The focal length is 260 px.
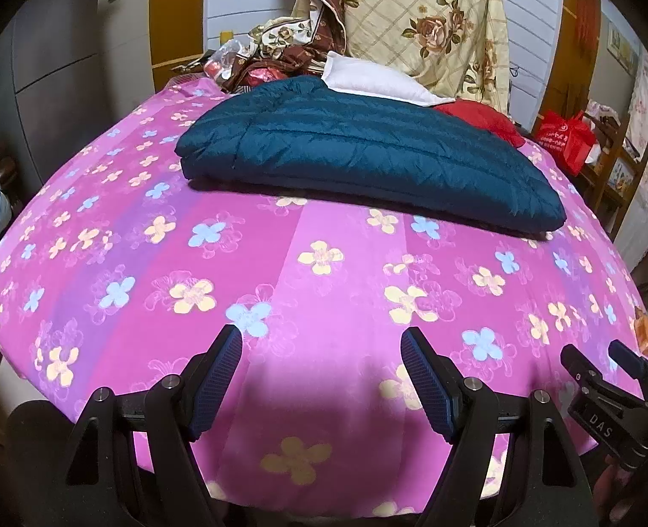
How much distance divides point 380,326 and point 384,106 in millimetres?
309

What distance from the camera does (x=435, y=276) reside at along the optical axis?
0.239 m

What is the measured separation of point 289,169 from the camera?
26.6 cm

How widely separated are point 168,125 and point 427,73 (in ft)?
3.174

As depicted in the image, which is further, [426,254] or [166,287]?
[426,254]

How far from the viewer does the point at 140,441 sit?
114 mm

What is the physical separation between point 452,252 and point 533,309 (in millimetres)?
121

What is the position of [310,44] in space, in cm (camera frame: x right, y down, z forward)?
(-4.7, -84.7, 74.9)

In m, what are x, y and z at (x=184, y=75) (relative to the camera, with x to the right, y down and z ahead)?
(-0.551, -0.749, 0.729)

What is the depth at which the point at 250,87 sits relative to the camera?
76.7 centimetres

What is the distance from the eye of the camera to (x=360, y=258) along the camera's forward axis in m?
0.246

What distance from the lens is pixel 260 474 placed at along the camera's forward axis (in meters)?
0.119

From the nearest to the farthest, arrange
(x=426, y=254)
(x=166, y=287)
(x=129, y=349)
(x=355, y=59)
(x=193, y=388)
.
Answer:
(x=193, y=388)
(x=129, y=349)
(x=166, y=287)
(x=426, y=254)
(x=355, y=59)

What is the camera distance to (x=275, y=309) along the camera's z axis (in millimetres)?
202

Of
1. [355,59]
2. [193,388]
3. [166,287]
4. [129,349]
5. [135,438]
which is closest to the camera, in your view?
[193,388]

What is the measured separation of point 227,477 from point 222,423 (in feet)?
0.126

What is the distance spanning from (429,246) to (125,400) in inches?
11.09

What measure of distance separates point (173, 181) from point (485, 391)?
0.395 metres

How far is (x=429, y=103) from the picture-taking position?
621 mm

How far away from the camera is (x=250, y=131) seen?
0.856 ft

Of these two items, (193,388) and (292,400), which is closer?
(193,388)

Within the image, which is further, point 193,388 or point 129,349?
point 129,349

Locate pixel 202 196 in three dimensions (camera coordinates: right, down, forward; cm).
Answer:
(-15.1, -8.4, 29.3)
